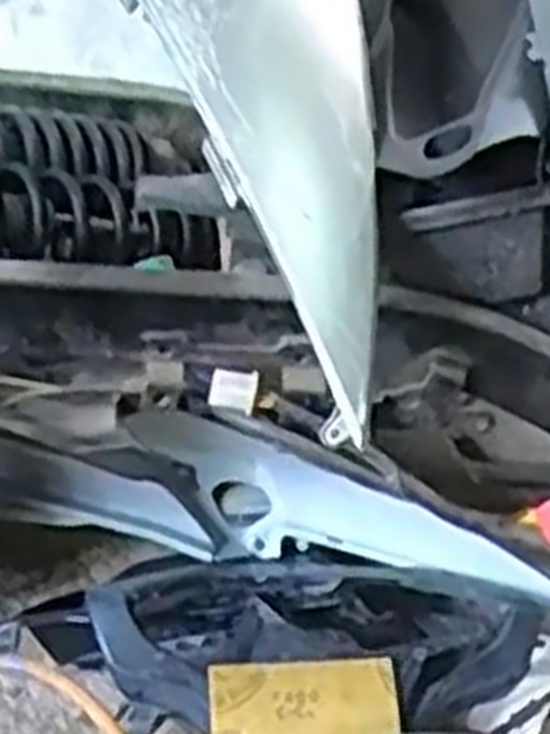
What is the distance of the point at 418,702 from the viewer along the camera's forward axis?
31.39 inches

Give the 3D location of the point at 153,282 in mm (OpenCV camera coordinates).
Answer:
(-54, -38, 565)

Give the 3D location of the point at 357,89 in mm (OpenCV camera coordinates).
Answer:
(37, -122, 549)

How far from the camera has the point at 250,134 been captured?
53.8 cm

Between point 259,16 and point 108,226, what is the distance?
0.14 meters

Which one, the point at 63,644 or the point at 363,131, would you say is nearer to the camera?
the point at 363,131

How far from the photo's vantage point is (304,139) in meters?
0.54

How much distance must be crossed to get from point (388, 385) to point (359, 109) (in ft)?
0.44

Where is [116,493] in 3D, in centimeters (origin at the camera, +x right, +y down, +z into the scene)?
(-11.5, 9.2, 91.4)

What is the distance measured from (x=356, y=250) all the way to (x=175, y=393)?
0.390 feet

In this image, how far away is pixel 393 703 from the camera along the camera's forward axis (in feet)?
2.59

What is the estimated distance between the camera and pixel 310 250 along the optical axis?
1.701ft

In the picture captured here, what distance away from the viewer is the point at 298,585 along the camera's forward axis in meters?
0.86

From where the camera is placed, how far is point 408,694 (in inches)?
31.37

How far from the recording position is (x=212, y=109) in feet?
1.75

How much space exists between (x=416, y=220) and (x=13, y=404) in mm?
205

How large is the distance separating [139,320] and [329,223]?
0.324 ft

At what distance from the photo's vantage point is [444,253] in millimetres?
568

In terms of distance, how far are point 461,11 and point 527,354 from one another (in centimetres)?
19.8
